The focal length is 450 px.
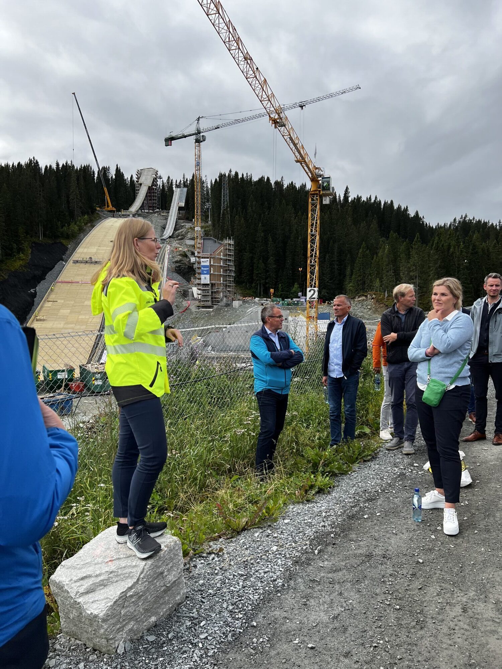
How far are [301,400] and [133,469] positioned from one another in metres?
4.27

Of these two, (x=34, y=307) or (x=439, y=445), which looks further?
(x=34, y=307)

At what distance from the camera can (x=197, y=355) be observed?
710 cm

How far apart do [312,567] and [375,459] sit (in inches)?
95.0

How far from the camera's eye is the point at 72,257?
57.6 meters

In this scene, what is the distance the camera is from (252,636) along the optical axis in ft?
8.00

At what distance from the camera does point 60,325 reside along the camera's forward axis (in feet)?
118

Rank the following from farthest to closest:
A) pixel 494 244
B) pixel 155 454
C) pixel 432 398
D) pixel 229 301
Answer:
pixel 494 244, pixel 229 301, pixel 432 398, pixel 155 454

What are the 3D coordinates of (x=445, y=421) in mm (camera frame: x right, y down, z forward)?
(1571, 704, 3592)

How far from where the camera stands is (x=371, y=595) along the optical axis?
9.04 feet

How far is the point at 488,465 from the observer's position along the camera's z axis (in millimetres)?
4805

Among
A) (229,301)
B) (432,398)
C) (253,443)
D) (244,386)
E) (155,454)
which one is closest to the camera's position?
(155,454)

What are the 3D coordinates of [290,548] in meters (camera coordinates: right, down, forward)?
(0.29, 1.58, 3.29)

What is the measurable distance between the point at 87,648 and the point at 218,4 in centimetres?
5028

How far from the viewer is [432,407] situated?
12.2ft

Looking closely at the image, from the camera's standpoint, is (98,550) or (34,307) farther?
(34,307)

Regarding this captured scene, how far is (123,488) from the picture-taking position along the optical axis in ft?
8.73

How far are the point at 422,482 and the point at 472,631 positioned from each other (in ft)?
6.98

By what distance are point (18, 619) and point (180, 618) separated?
1819mm

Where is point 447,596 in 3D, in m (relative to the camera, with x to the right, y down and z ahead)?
(1.21, 1.61, 2.74)

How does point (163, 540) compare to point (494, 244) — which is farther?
point (494, 244)

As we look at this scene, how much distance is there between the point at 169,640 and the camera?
2393 millimetres

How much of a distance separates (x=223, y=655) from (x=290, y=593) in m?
0.62
